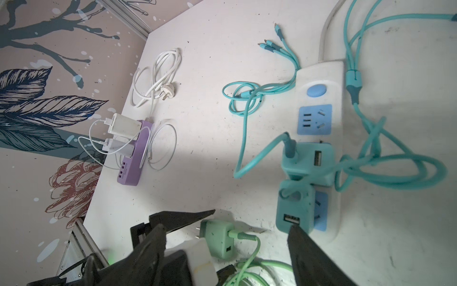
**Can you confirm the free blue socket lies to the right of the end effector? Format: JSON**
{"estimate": true}

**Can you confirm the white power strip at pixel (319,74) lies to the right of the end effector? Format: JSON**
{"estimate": true}

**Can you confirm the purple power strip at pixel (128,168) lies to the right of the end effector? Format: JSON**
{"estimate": false}

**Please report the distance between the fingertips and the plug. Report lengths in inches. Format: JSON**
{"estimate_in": 5}

